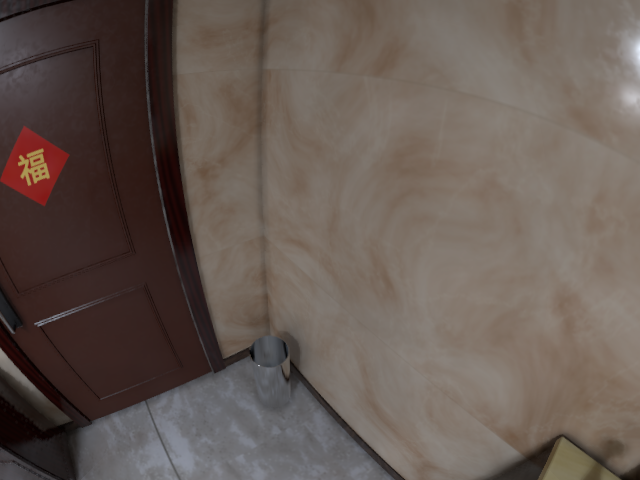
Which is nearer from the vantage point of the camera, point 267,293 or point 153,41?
point 153,41

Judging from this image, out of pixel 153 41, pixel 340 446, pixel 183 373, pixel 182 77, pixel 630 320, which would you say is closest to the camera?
pixel 630 320

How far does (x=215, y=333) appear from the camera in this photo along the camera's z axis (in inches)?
61.71

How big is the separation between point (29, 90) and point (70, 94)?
0.524 feet

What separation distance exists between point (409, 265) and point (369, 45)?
592 millimetres

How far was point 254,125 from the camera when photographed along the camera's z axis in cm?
114.6

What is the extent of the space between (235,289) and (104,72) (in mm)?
1203

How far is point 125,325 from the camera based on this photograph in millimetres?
1152

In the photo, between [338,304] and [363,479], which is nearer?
[338,304]

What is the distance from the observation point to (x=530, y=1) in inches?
11.88

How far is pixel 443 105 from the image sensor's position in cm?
54.2

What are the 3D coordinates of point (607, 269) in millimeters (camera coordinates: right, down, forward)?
(526, 54, 351)

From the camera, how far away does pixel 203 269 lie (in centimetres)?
132.3

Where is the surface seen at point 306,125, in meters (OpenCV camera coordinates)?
(-0.045, -0.383, 0.931)

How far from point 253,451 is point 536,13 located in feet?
6.554

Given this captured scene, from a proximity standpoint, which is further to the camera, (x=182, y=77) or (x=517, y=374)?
(x=182, y=77)

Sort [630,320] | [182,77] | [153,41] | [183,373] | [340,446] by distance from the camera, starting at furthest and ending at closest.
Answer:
[183,373]
[340,446]
[182,77]
[153,41]
[630,320]

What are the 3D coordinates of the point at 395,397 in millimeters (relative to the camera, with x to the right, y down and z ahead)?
(290, 604, 989)

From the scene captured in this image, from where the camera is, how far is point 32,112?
0.555 m

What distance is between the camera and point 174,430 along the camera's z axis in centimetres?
131.5

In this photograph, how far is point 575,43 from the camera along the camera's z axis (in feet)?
0.911

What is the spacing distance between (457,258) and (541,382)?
38.6 centimetres

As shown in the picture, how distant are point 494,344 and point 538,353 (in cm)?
12.0
